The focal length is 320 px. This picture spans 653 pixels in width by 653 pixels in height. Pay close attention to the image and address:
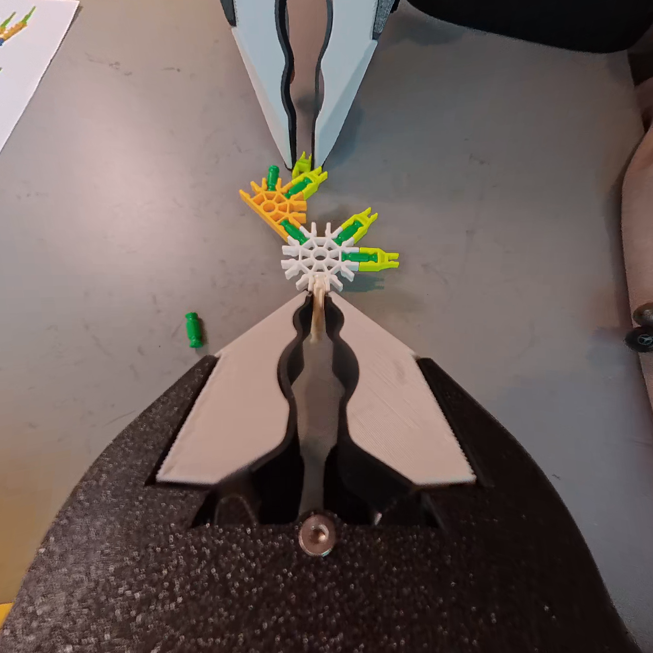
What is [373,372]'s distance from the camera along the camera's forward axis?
9.2 cm

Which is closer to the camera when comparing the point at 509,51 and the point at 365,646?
the point at 365,646

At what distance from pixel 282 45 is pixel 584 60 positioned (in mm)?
227

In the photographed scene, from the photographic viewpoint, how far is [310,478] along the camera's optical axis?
145mm

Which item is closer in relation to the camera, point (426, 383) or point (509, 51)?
point (426, 383)

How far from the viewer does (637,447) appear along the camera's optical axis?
15.3 centimetres

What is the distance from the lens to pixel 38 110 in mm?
204

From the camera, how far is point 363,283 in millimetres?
175

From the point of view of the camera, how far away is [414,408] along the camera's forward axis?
8.0cm

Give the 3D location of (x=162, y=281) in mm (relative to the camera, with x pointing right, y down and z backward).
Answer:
(-87, -23, -172)

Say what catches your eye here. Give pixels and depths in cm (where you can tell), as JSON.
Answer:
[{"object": "loose green rod", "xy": [193, 330], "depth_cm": 15.9}, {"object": "white wheel connector", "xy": [318, 257], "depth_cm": 16.8}, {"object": "cream rod", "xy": [318, 316]}, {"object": "grey table", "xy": [105, 236], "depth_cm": 17.9}]

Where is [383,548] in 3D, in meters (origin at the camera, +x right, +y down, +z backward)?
(0.009, 0.035, -0.050)

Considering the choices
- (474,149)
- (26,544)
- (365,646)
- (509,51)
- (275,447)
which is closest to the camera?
(365,646)

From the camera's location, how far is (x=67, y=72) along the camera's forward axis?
214 millimetres

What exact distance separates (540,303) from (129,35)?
0.32 m

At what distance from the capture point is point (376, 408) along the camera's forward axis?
8.0 centimetres

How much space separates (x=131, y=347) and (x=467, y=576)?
16.5cm

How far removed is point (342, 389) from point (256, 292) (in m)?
0.07
